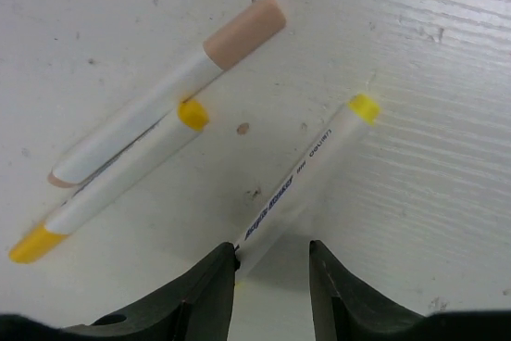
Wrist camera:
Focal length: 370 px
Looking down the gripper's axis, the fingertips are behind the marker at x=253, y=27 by 5cm.
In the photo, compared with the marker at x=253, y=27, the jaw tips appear lower.
